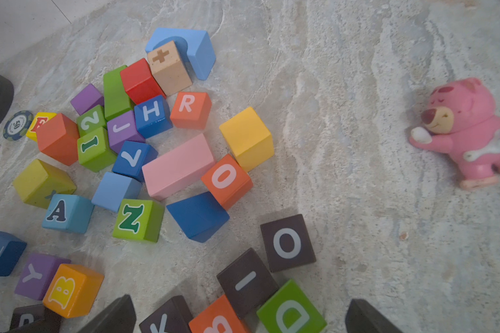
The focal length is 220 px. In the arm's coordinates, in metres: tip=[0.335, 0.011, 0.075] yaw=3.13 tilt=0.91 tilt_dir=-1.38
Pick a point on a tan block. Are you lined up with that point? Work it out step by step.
Tan block: pixel (170, 74)
Going straight down, the gripper lands at: (259, 303)
Error right in the picture: about -0.080 m
Error up in the picture: about 0.185 m
Picture right, in the arm's axes = (cos(yaw), sin(yaw)) = (cos(3.13), sin(3.13)) = (-1.000, 0.012)
Picture up, in the arm's axes = (-sin(yaw), cos(yaw)) = (-0.012, -1.000)
Move = error right * picture right + error up * picture up = -0.080 * (-1.000, 0.012) + 0.185 * (-0.012, -1.000) = (0.078, -0.186) m
Target = tip + move = (0.335, 0.011) + (0.078, -0.186) = (0.413, -0.175) m
Length of the move = sqrt(0.078^2 + (-0.186)^2) = 0.202 m
Lined up (within 0.02 m)? 0.202 >= 0.02, so no
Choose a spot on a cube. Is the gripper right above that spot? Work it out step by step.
Cube: pixel (245, 132)
Going straight down, the gripper lands at: (259, 303)
Error right in the picture: about -0.004 m
Error up in the picture: about 0.107 m
Picture right, in the arm's axes = (cos(yaw), sin(yaw)) = (cos(3.13), sin(3.13)) = (-1.000, 0.012)
Picture up, in the arm's axes = (-sin(yaw), cos(yaw)) = (-0.012, -1.000)
Move = error right * picture right + error up * picture up = -0.004 * (-1.000, 0.012) + 0.107 * (-0.012, -1.000) = (0.003, -0.107) m
Target = tip + move = (0.335, 0.011) + (0.003, -0.107) = (0.338, -0.096) m
Length of the move = sqrt(0.003^2 + (-0.107)^2) = 0.107 m
Lined up (within 0.02 m)? 0.107 >= 0.02, so no
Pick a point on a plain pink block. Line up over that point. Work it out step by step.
Plain pink block: pixel (179, 168)
Going straight down, the gripper lands at: (259, 303)
Error right in the picture: about -0.064 m
Error up in the picture: about 0.092 m
Picture right, in the arm's axes = (cos(yaw), sin(yaw)) = (cos(3.13), sin(3.13)) = (-1.000, 0.012)
Picture up, in the arm's axes = (-sin(yaw), cos(yaw)) = (-0.012, -1.000)
Move = error right * picture right + error up * picture up = -0.064 * (-1.000, 0.012) + 0.092 * (-0.012, -1.000) = (0.063, -0.093) m
Target = tip + move = (0.335, 0.011) + (0.063, -0.093) = (0.398, -0.082) m
Length of the move = sqrt(0.063^2 + (-0.093)^2) = 0.112 m
Lined up already (within 0.02 m)? 0.112 >= 0.02, so no
